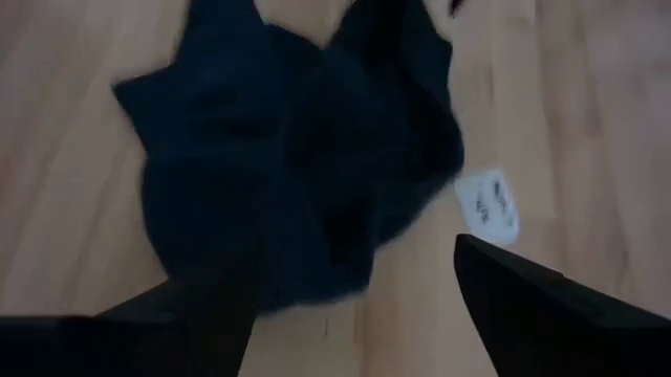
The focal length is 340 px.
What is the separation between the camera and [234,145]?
8.47 inches

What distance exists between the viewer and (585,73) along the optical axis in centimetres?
28.6

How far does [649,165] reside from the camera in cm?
26.2

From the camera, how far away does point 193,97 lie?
225mm

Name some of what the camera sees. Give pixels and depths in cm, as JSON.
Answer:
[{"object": "garment", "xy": [305, 157], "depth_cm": 21.9}]

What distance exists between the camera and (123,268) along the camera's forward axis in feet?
0.63

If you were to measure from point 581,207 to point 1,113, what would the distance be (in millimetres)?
393

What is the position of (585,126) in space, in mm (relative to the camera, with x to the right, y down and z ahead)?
(197, -52, 267)

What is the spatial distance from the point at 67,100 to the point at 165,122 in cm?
6.8

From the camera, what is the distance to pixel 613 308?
0.06m

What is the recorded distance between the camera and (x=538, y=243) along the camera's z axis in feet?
0.75

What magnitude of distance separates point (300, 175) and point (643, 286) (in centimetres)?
24.2

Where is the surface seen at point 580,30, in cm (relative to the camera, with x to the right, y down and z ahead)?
(21.8, -14.5, 30.3)

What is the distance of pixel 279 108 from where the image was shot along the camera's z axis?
0.23 metres

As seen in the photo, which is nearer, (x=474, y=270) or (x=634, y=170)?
(x=474, y=270)

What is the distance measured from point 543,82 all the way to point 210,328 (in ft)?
1.01

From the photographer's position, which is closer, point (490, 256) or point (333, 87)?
point (490, 256)

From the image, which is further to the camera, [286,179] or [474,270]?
[286,179]
